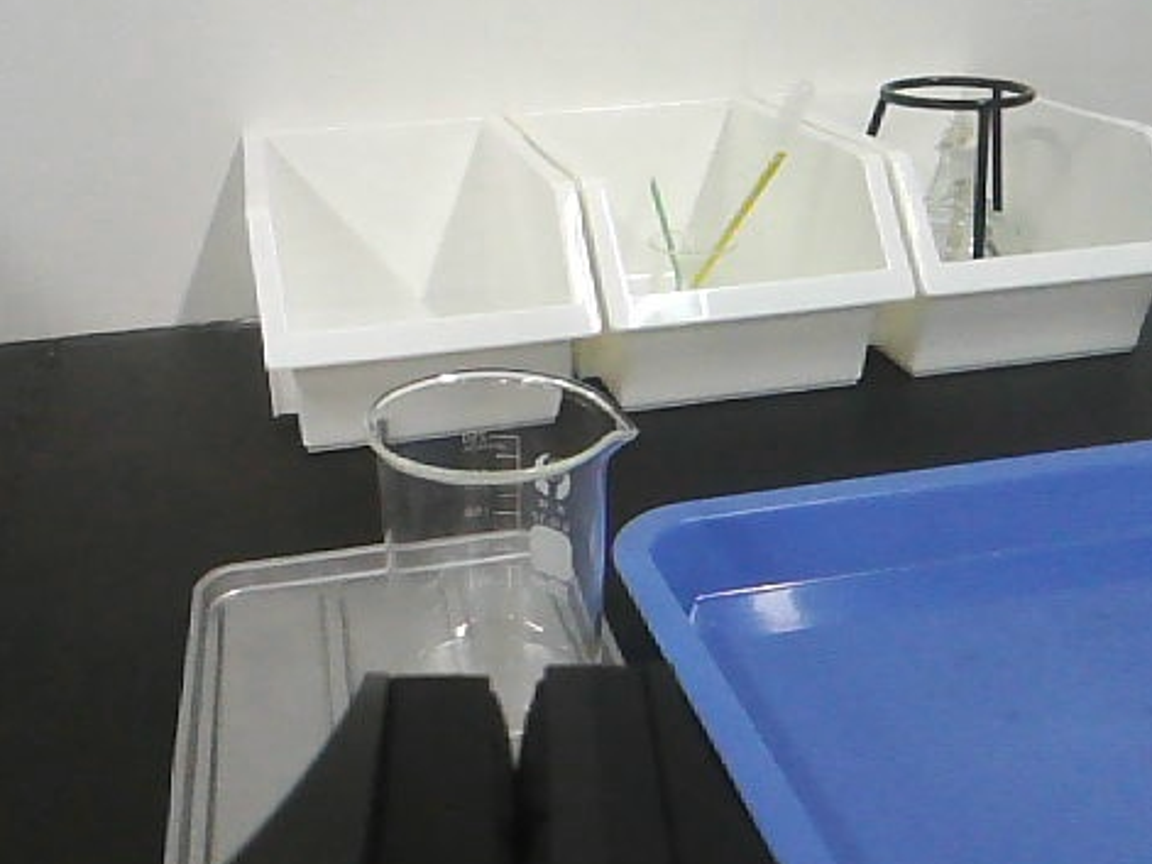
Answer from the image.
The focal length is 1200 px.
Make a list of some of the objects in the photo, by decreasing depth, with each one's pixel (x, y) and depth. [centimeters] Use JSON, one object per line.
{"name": "white plastic bin", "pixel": [387, 255], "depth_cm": 74.4}
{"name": "clear plastic bottle", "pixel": [950, 192], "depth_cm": 67.3}
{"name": "black ring stand", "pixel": [1001, 96], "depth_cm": 63.2}
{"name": "white plastic bin", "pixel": [796, 297], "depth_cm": 57.3}
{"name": "clear glass beaker", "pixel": [492, 483], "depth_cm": 33.2}

